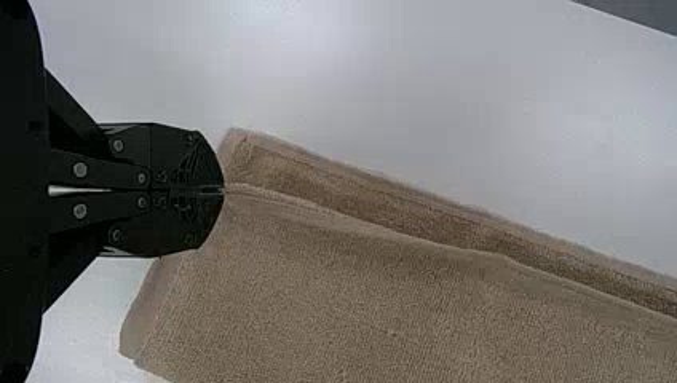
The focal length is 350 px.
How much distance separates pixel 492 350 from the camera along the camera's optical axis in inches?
9.36

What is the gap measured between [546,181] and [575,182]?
0.022 metres

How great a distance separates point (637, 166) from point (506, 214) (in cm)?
11.1

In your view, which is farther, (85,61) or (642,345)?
(85,61)

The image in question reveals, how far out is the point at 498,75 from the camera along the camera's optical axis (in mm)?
277

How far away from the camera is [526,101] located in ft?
0.896

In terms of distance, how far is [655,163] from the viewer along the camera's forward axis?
0.264m

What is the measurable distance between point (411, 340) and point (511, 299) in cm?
7.7

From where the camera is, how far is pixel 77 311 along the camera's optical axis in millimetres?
242

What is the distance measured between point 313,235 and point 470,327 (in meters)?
0.128

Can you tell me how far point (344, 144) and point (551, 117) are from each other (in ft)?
0.543

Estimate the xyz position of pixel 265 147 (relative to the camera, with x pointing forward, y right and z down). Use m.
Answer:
(0.263, -0.055, -0.032)

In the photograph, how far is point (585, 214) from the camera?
25.6 cm

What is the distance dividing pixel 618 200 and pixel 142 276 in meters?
0.357

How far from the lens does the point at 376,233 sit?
0.824ft

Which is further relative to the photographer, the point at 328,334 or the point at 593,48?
the point at 593,48

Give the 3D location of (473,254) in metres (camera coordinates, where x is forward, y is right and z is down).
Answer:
(0.247, 0.097, 0.046)

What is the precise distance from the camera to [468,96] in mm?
274

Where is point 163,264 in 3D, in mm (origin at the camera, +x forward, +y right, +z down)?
(249, -127, 54)

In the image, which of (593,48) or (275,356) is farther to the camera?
(593,48)

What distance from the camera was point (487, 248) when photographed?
0.250 meters
